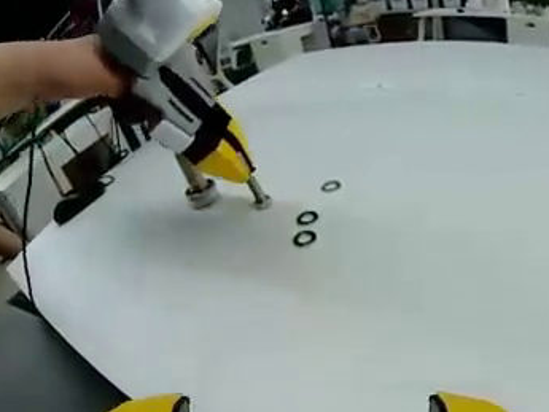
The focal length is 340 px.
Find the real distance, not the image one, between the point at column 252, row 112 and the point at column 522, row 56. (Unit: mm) 704 mm
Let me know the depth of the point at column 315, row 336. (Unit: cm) 18.6 cm
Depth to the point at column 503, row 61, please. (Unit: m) 0.599 m
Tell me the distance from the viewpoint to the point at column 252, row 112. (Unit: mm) 643 mm
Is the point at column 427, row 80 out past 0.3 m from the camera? yes
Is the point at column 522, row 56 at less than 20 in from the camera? no
